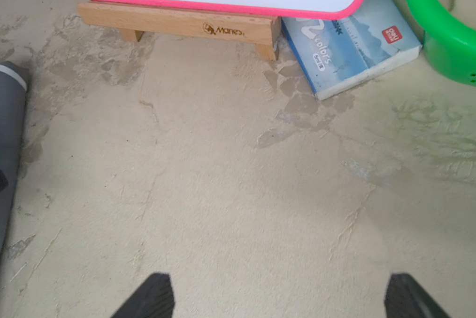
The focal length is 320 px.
Q1. Distance from the jaw tips to the basket located at (473, 56) along the approach axis (centimeters)?
A1. 11.6 cm

Q2. What's the horizontal offset of the basket located at (473, 56) from the tool tip in this view (centimeters)?
A2. right by 11.1 cm

